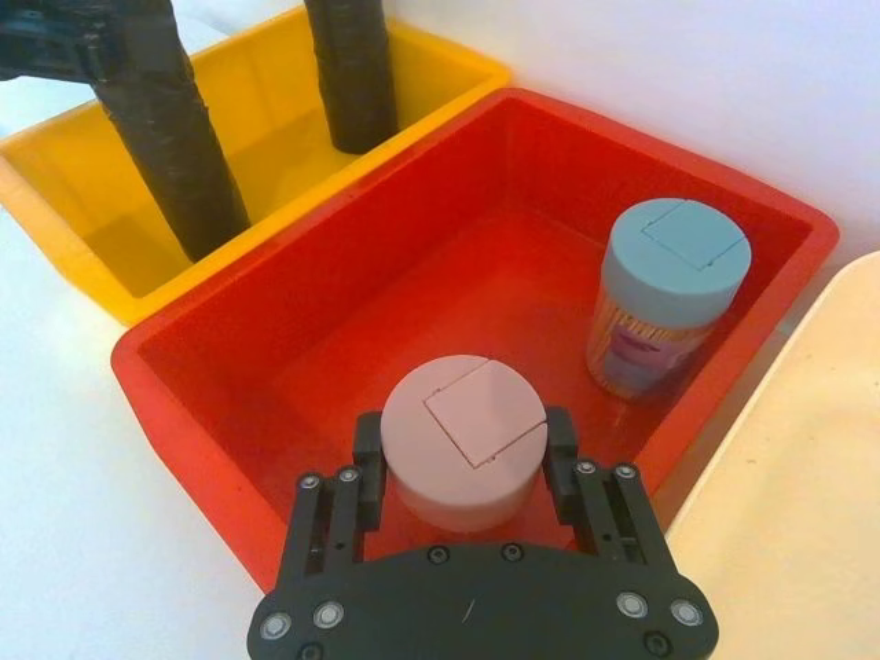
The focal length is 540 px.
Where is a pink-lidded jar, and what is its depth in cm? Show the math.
Position in the image: (461, 461)
Edge pixels: (464, 355), (464, 531)
Apparent span = 531 - 355 = 176 px
True span ≈ 5.3 cm
Depth = focal length * true span / apparent span = 540 * 5.3 / 176 = 16.3 cm
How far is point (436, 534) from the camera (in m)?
0.217
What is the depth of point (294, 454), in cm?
24.3
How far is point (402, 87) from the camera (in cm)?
35.9
